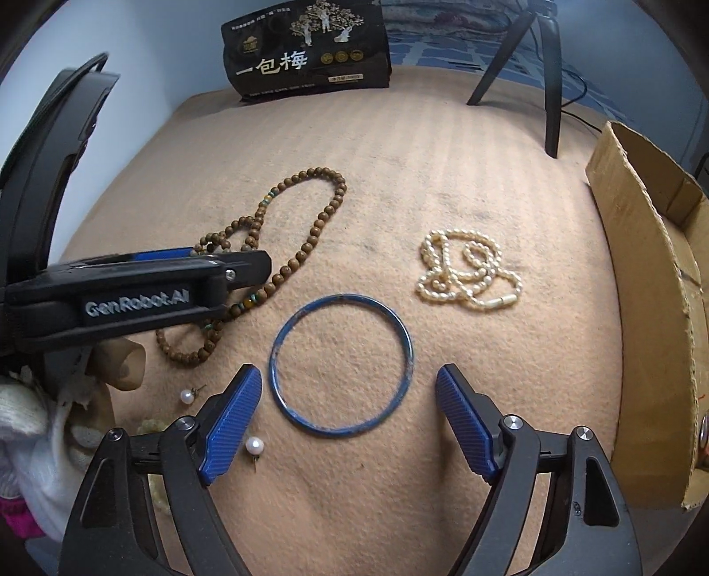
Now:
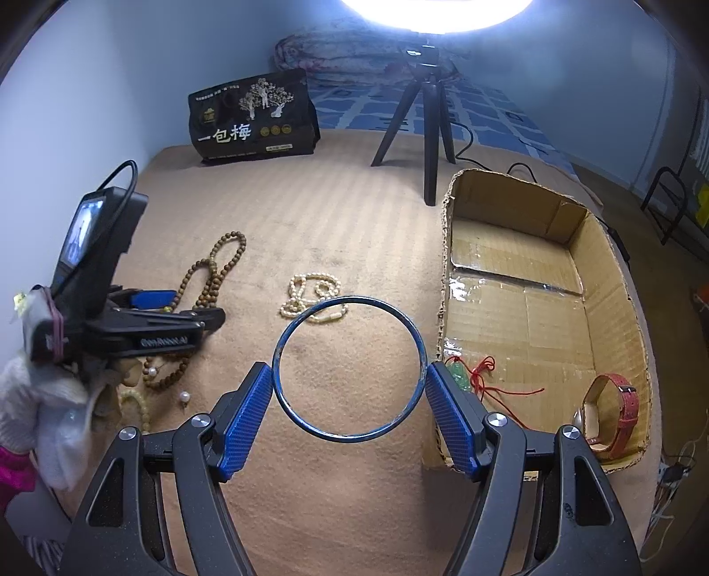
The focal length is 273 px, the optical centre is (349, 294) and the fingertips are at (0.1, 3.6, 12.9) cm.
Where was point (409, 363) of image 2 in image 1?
[599, 370]
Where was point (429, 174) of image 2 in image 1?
[551, 121]
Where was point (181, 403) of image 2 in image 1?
[248, 454]
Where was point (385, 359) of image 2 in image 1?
[576, 365]
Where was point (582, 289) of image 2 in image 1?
[700, 279]
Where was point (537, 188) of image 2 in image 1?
[668, 159]
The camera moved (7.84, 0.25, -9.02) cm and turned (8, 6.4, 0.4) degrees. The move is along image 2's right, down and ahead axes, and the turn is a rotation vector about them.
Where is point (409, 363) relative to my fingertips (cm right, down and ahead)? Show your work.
Same point in image 1: (599, 370)
Lens distortion: too large to triangulate
Estimated depth ≈ 19.3 cm
Right of the camera ≈ 4.4 cm
Down from the camera ≈ 5.1 cm
From the fingertips = (right, down, depth) - fingertips = (4.4, 5.1, 19.3) - (0.1, 3.6, 12.9) = (4.3, 1.5, 6.4) cm
Is that point where the fingertips would close? no
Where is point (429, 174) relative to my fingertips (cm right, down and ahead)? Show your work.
Same point in image 1: (551, 121)
Lens distortion: too large to triangulate
Estimated depth ≈ 30.0 cm
Right of the camera ≈ 9.8 cm
Down from the camera ≈ -14.7 cm
From the fingertips = (right, down, depth) - fingertips = (9.8, -14.7, 30.0) - (0.1, 3.6, 12.9) = (9.7, -18.3, 17.1) cm
Is that point where the fingertips would close? no
